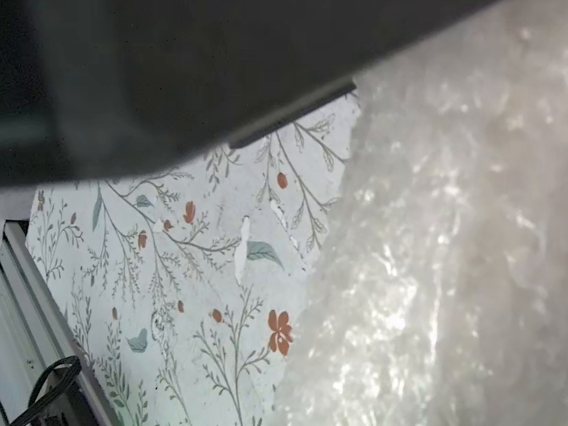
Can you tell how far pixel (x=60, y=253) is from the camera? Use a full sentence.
Relative to the camera, pixel (x=60, y=253) sits at a depth of 0.435 metres.
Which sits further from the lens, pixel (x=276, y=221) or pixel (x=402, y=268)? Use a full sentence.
In terms of distance to the camera, between pixel (x=402, y=268) and pixel (x=276, y=221) the larger belongs to pixel (x=276, y=221).
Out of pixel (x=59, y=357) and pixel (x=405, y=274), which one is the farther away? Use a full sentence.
Of pixel (x=59, y=357) and pixel (x=405, y=274), the more remote from the camera is pixel (x=59, y=357).
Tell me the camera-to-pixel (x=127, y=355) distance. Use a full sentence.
Pixel (x=127, y=355) sits 0.328 metres from the camera.
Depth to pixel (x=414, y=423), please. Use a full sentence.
The z-distance from the camera to pixel (x=414, y=423) is 0.080 metres.
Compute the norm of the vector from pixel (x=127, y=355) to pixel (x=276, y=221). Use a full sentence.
The vector from pixel (x=127, y=355) to pixel (x=276, y=221) has a length of 0.165 metres.
